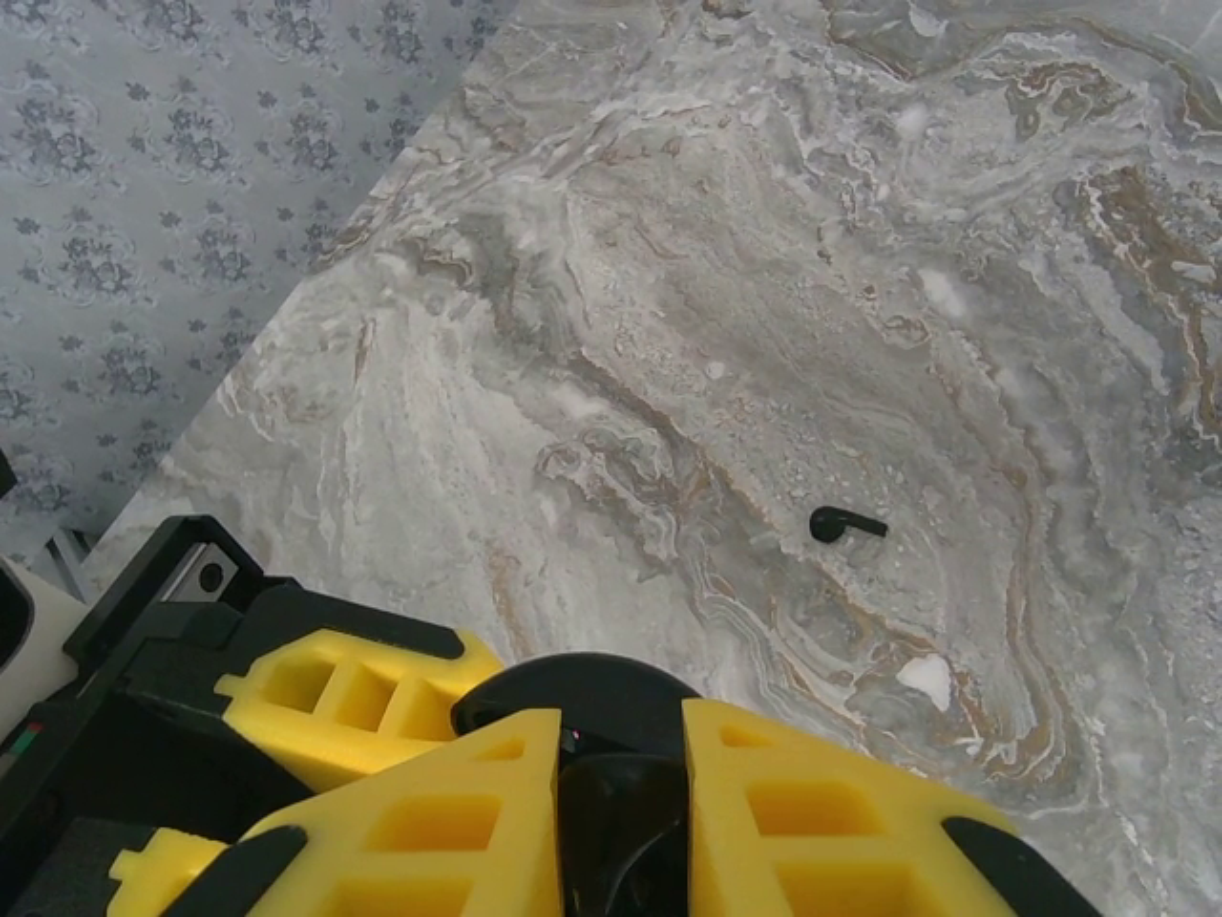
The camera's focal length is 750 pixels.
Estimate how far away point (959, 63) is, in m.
0.40
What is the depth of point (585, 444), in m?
0.41
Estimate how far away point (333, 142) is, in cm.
59.8
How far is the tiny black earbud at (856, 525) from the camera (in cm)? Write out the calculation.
True span ≈ 3.2 cm
Endpoints: (810, 525), (886, 525)
Span in pixels = 886 − 810 = 76 px
Distance from the camera = focal length × true span / span in pixels = 750 × 3.2 / 76 = 31.6 cm
